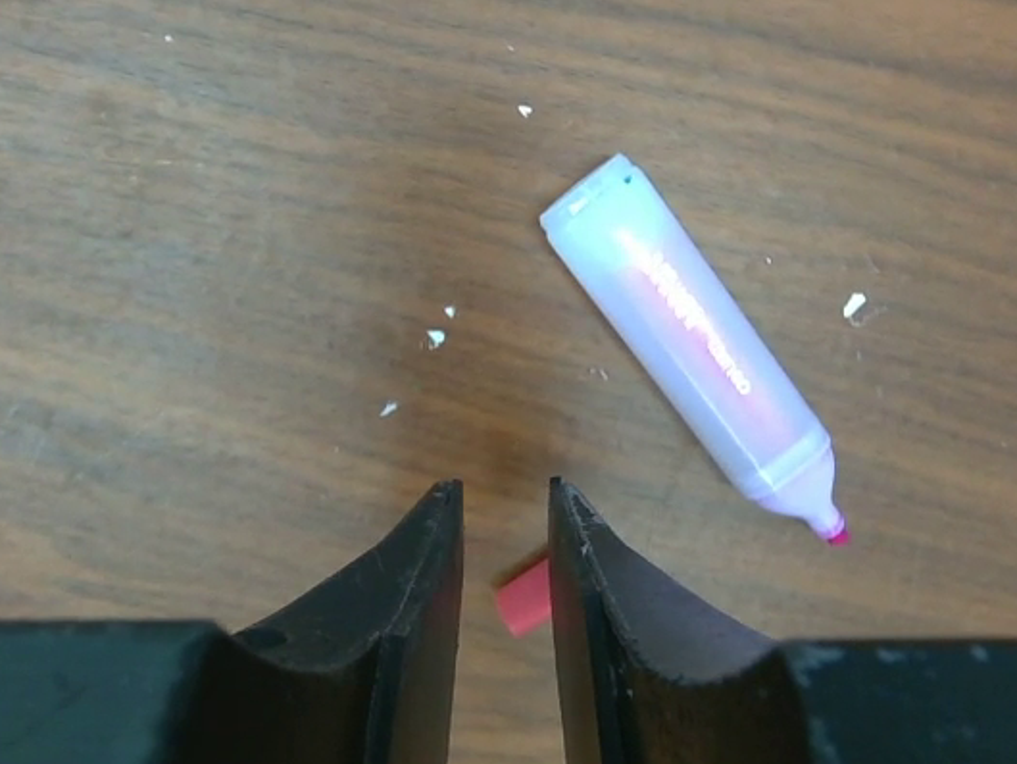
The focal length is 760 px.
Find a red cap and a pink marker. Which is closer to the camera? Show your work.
Red cap: at (525, 603), depth ≈ 18.1 cm
Pink marker: at (696, 343), depth ≈ 15.8 cm
Depths: 15.8 < 18.1
Closer: pink marker
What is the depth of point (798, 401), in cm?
16.4
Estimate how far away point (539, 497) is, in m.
0.178
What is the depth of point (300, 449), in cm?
17.3
